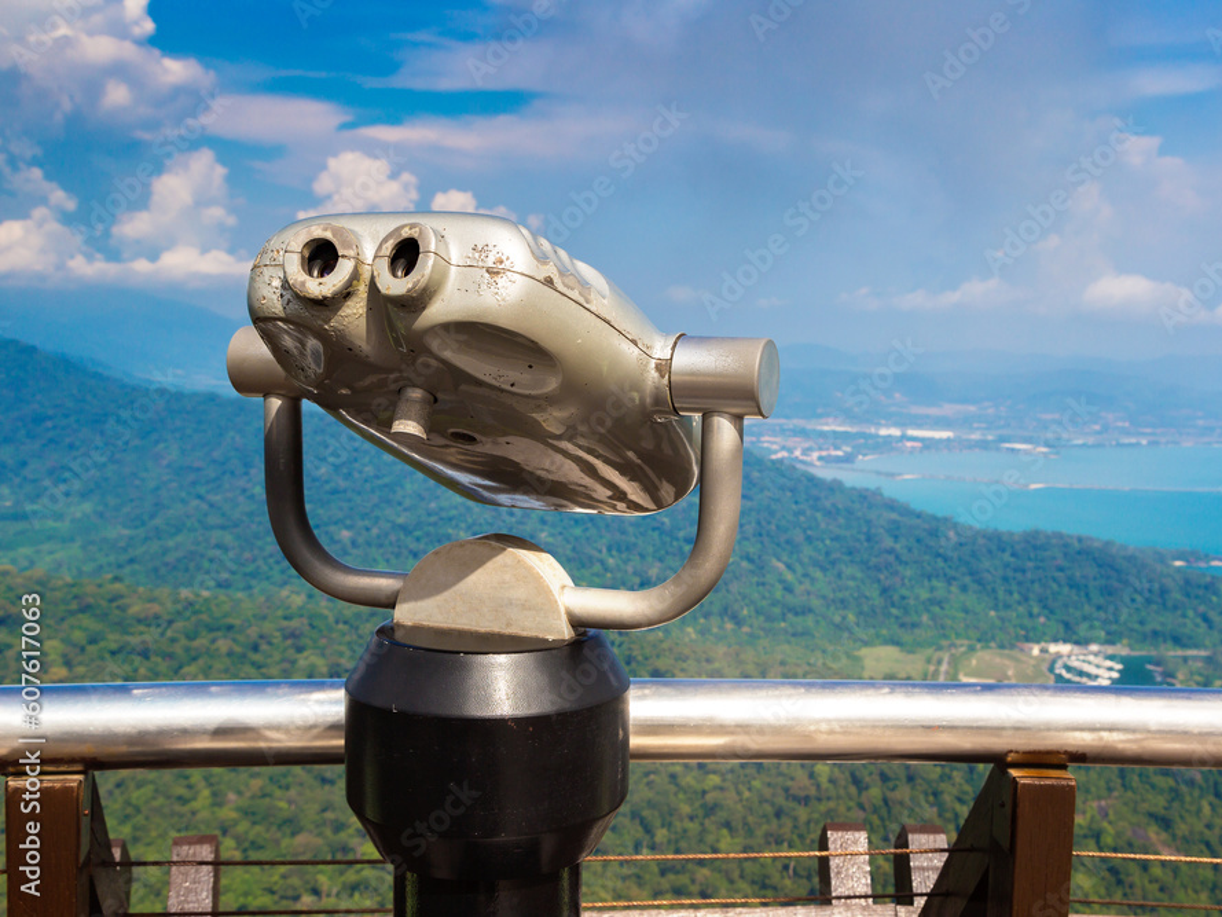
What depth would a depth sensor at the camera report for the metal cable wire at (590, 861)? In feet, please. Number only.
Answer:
6
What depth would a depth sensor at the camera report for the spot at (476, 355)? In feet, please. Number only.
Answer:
5
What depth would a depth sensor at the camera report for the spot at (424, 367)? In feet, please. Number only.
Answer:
5
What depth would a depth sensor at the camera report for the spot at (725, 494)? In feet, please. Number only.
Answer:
6
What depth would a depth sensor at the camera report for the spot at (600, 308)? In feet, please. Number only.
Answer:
5
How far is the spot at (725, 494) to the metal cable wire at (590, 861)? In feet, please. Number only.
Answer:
2
